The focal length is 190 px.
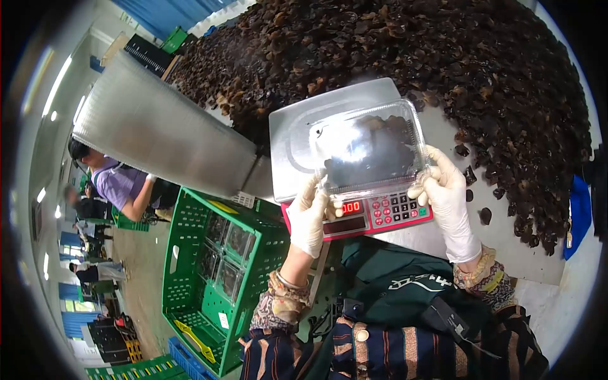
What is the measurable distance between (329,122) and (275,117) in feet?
0.599

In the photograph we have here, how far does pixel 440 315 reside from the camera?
0.146 metres

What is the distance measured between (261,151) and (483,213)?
59.8 centimetres

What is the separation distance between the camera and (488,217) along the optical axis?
11.35 inches

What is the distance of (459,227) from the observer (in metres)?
0.190

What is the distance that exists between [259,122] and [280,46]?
0.745ft

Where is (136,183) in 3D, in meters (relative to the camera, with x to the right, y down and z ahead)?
(-0.830, -0.044, 0.650)

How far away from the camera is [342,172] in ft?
0.974

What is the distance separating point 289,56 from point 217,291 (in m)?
0.887

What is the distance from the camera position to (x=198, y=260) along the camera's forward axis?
0.688 m

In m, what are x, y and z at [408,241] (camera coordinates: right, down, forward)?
(0.209, 0.104, 0.365)

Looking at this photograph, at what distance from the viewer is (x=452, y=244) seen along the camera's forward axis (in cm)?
20.1

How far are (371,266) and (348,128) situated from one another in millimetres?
314

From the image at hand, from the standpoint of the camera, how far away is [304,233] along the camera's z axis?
27.5 cm

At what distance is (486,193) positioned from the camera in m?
0.313

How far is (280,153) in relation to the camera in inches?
15.40

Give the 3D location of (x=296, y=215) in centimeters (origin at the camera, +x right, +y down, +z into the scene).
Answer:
(-2.0, 3.3, 28.2)

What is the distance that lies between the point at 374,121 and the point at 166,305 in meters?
0.967
